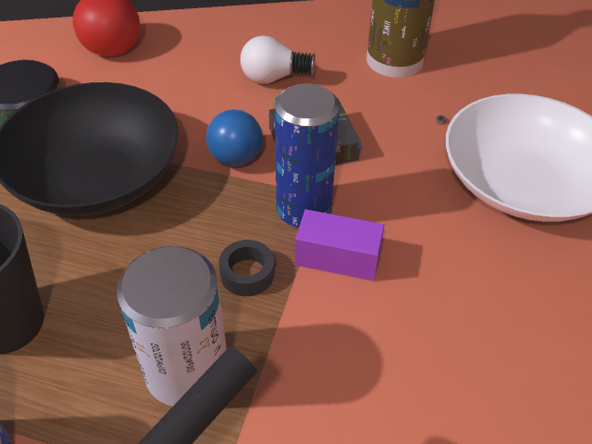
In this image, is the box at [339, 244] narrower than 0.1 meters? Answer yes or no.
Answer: Yes
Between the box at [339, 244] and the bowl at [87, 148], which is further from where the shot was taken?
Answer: The bowl is further.
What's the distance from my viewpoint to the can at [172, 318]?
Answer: It's about 0.422 meters away.
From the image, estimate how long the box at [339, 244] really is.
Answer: Around 0.073 meters long.
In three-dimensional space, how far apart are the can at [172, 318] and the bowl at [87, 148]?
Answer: I'd say 0.334 meters.
